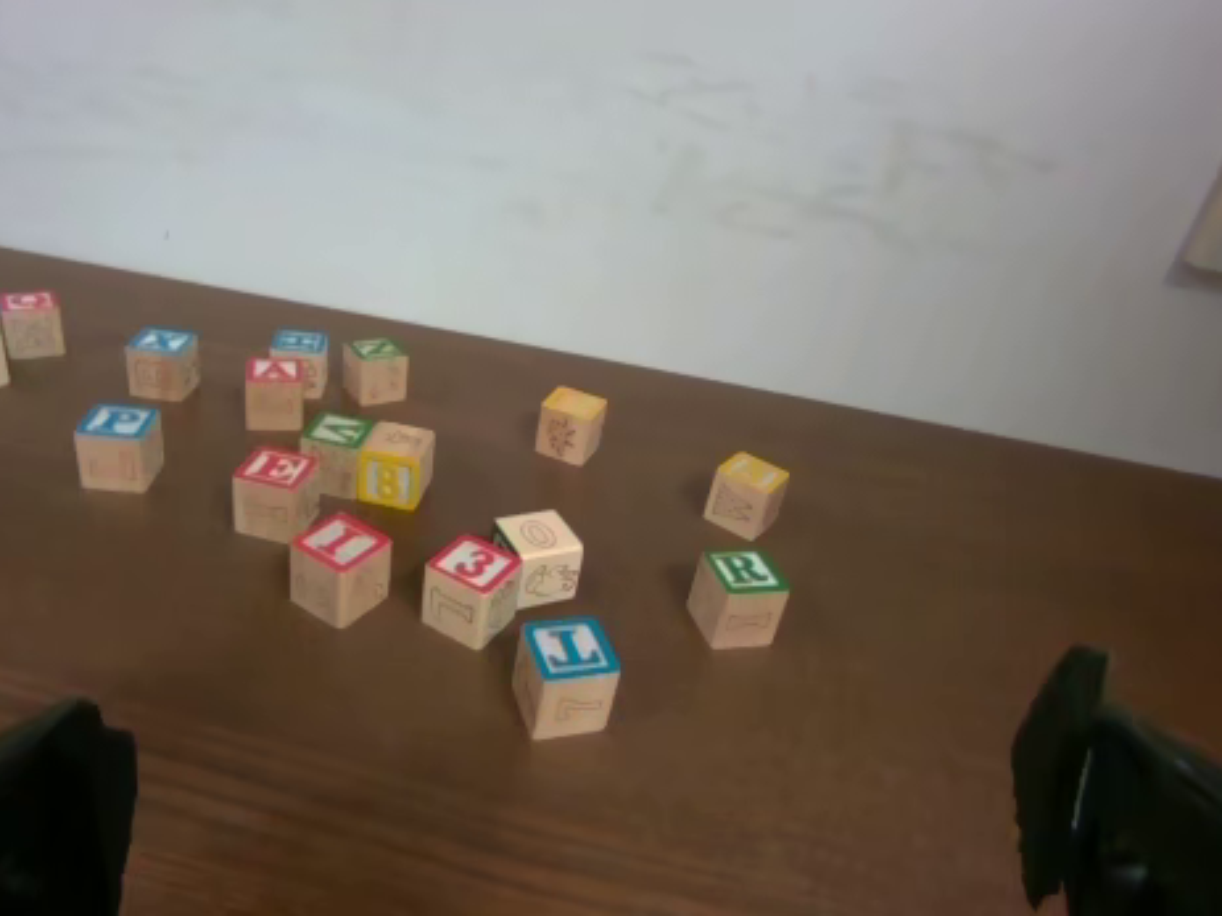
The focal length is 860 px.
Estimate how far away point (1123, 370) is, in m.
0.582
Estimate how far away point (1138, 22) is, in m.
0.482
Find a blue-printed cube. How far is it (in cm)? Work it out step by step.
Location: (122, 436)
Edge pixels: (118, 405), (118, 489)
Span in pixels = 489 - 405 = 84 px
Actual span ≈ 4.1 cm
Distance = focal length · actual span / span in pixels = 860 · 4.1 / 84 = 42.0 cm
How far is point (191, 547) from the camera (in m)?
0.383
